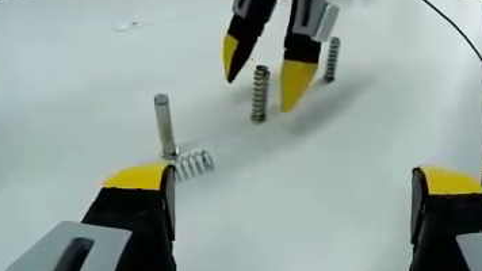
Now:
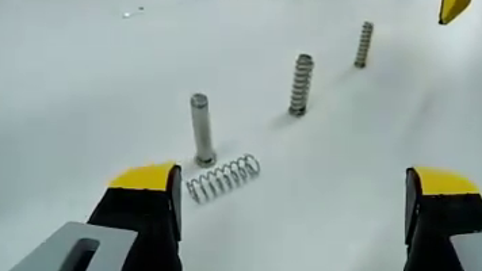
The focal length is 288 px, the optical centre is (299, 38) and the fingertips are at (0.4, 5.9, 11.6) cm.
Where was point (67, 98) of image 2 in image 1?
[62, 98]
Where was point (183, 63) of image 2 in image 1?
[166, 72]
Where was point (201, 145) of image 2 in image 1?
[164, 140]
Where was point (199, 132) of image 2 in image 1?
[162, 127]
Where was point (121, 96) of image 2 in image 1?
[108, 99]
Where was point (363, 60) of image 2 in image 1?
[332, 74]
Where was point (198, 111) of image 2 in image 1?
[160, 108]
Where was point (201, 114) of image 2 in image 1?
[162, 111]
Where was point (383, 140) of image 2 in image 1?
[350, 148]
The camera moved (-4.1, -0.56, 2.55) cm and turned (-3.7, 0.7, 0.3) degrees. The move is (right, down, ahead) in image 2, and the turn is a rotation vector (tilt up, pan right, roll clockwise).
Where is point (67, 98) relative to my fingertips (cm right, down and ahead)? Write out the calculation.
Match in image 1: (62, 98)
Lens distortion: too large to triangulate
Depth ≈ 21.4 cm
Right of the camera ≈ -23.4 cm
Down from the camera ≈ 6.0 cm
Offset = (right, down, depth) − fingertips = (-23.4, 6.0, 21.4) − (0.4, 5.9, 11.6) = (-23.8, 0.1, 9.8) cm
If I closed now, would that point be between the fingertips? no
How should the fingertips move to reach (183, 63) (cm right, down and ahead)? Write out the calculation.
Match in image 1: (166, 72)
Lens distortion: too large to triangulate
Depth ≈ 31.5 cm
Right of the camera ≈ -13.5 cm
Down from the camera ≈ 2.9 cm
Offset = (right, down, depth) − fingertips = (-13.5, 2.9, 31.5) − (0.4, 5.9, 11.6) = (-13.9, -3.0, 19.9) cm
If I closed now, would that point be between the fingertips? no
